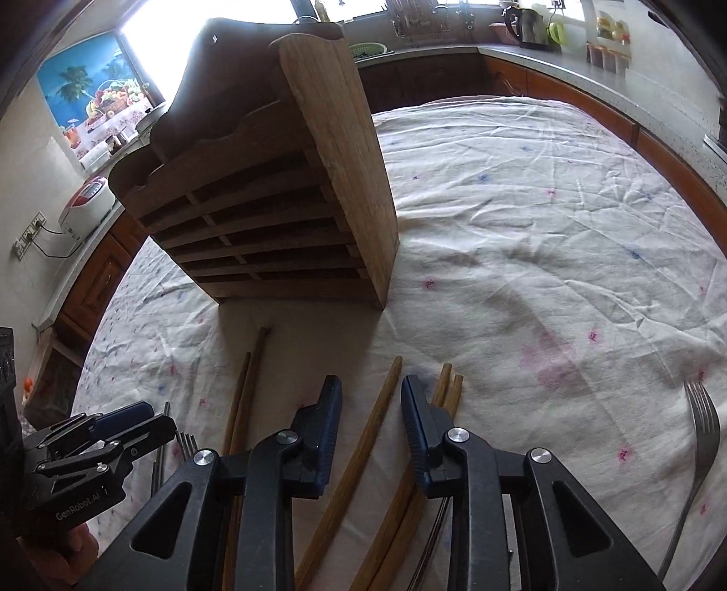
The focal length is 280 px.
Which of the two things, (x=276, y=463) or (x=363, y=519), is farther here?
(x=363, y=519)

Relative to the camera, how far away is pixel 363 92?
104 mm

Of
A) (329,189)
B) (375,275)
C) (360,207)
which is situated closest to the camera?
(329,189)

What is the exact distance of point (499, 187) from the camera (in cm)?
18.5

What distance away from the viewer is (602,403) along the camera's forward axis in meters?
0.090

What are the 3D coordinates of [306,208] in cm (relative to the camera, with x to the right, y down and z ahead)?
(-2.5, -4.1, 10.4)

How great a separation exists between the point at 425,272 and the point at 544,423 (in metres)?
0.104

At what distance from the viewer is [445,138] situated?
0.822 ft

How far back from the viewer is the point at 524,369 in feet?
0.369

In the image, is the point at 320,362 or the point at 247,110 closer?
the point at 247,110

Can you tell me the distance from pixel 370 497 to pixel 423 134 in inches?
13.10

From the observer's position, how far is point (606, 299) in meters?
0.114

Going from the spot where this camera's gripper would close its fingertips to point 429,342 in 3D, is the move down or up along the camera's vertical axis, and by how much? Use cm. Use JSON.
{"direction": "up", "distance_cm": 2.2}

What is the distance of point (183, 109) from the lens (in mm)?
80

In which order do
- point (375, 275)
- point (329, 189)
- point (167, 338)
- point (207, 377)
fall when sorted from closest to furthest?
point (329, 189), point (375, 275), point (207, 377), point (167, 338)

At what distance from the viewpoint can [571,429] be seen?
9.0cm

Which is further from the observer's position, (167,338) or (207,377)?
(167,338)

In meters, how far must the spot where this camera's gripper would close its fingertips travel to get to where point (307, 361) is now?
0.040

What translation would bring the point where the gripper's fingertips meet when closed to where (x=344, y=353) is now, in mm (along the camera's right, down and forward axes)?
(-14, -15, 15)

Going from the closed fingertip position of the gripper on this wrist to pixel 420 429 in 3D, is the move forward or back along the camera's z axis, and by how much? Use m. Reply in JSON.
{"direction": "back", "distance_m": 0.042}

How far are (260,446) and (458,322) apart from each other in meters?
0.106

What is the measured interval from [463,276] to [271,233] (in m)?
0.103

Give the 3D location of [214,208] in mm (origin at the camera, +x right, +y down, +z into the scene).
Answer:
(-73, -48, 110)

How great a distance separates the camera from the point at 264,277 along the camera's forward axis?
15.6cm

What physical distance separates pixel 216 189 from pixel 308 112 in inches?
2.24

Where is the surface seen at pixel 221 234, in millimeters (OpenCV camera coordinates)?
(-77, -40, 127)

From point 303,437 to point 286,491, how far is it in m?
0.022
